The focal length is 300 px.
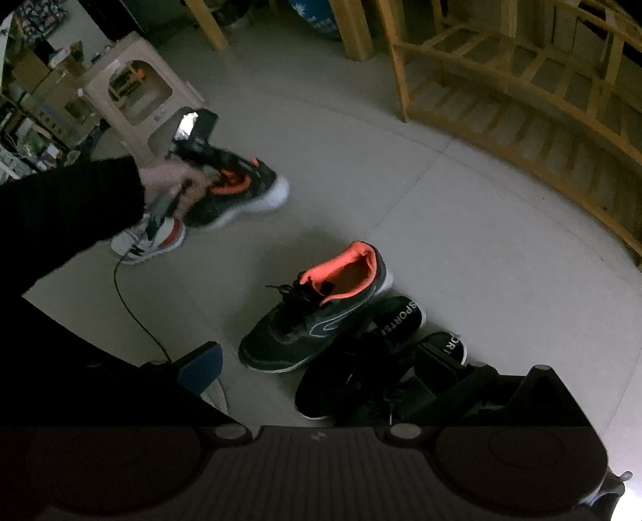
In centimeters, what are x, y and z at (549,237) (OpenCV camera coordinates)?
(44.6, -7.0, 44.9)

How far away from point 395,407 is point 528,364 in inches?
9.46

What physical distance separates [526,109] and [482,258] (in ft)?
1.501

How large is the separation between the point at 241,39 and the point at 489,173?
1.626m

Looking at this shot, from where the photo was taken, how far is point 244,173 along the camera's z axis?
442 millimetres

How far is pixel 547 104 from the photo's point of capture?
1.667 feet

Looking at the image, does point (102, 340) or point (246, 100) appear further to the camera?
point (246, 100)

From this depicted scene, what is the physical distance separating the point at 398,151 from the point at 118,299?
834 millimetres

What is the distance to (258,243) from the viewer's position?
0.636 metres

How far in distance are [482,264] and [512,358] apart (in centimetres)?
17.4

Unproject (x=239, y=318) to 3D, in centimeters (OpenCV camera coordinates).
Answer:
(-15.4, 8.9, 57.6)

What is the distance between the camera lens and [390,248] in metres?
0.542

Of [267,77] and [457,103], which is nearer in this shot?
[457,103]

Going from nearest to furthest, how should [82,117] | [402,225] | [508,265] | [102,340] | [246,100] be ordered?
[508,265] → [402,225] → [102,340] → [246,100] → [82,117]

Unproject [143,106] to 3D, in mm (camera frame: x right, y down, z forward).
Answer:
(-802, -773, 1045)

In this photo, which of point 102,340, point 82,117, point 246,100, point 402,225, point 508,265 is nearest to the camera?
point 508,265

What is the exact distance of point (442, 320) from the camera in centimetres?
46.4

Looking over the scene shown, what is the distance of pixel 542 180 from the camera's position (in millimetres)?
492

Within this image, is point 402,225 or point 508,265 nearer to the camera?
point 508,265

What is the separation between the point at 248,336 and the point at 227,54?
1.540 metres

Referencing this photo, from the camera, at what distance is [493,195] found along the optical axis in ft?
1.696

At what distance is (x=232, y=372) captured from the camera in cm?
53.5

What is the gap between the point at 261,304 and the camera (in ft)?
1.886
